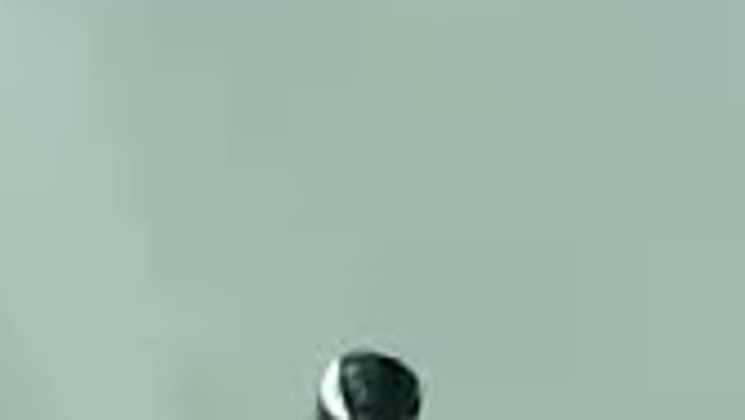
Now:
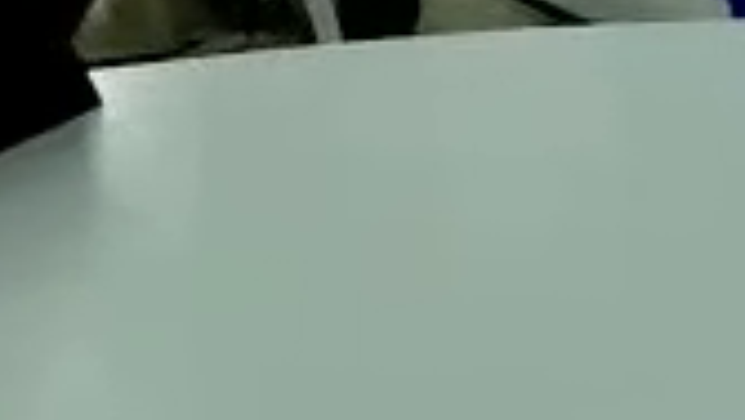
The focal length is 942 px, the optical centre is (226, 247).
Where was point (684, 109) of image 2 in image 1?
out of view
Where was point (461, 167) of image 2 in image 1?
out of view
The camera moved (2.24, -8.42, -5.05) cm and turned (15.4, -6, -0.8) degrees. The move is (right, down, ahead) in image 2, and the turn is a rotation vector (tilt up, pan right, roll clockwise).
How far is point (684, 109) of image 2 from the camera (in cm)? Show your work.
Match in image 1: out of view, so can't triangulate
Depth by eye ≈ 64.4 cm
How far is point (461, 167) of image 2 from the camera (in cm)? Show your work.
Match in image 1: out of view, so can't triangulate
Depth by eye ≈ 55.8 cm
